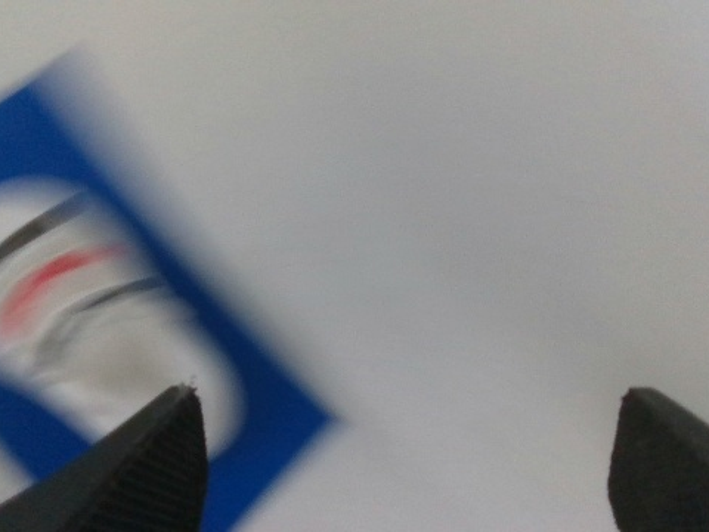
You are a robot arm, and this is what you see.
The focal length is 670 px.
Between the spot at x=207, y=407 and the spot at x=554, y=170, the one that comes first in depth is the spot at x=207, y=407.
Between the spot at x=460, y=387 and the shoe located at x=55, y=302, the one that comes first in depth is the shoe located at x=55, y=302.
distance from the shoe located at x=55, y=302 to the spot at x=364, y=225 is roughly 13 cm
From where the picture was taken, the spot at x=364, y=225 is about 31 cm away.
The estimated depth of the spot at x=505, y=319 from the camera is 32 cm.
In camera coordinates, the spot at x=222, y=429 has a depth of 28 cm.
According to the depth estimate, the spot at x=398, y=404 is 30 cm from the camera.
